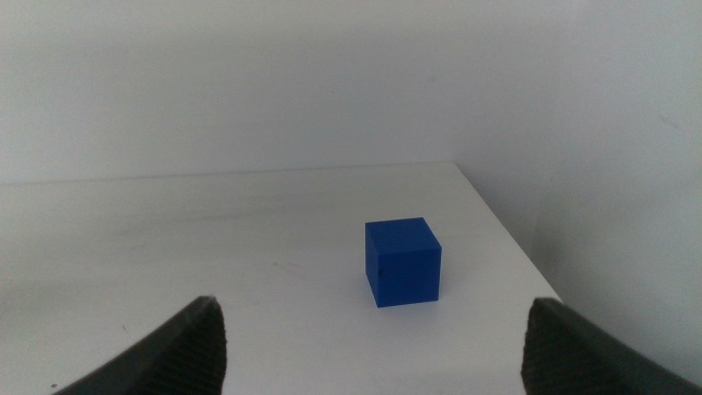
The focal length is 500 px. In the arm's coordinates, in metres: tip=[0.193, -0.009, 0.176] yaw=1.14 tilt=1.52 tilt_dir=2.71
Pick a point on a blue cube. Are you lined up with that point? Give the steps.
Blue cube: pixel (403, 247)
Spot straight below the gripper: below the image
Error right in the image ≈ 0.032 m
Error up in the image ≈ 0.241 m
Image right, in the arm's axes = (cos(yaw), sin(yaw)) = (cos(1.14), sin(1.14)) = (0.418, 0.909)
Image up, in the arm's axes = (-sin(yaw), cos(yaw)) = (-0.909, 0.418)
Move = error right × image right + error up × image up = 0.032 × (0.418, 0.909) + 0.241 × (-0.909, 0.418) = (-0.206, 0.130) m
Goal = tip + move = (0.193, -0.009) + (-0.206, 0.130) = (-0.013, 0.121) m
Length of the move = √((-0.206)² + 0.130²) = 0.244 m
Lined up (within 0.02 m)? 0.244 ≥ 0.02, so no
